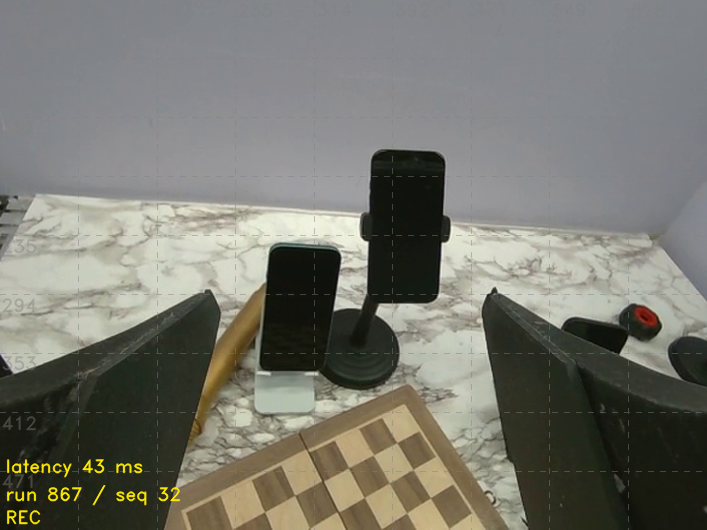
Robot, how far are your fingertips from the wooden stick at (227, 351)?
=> 407 mm
